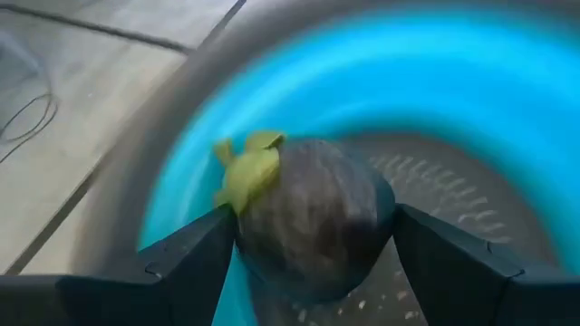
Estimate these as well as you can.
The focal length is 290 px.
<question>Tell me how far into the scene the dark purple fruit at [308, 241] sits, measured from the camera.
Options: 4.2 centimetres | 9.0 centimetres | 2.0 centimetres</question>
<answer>9.0 centimetres</answer>
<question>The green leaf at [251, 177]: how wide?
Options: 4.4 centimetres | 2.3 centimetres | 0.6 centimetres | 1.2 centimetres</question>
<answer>2.3 centimetres</answer>
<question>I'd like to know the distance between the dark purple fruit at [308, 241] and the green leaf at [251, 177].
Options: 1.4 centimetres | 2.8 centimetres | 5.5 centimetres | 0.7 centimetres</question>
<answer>2.8 centimetres</answer>
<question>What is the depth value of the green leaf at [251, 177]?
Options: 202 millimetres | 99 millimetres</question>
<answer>99 millimetres</answer>
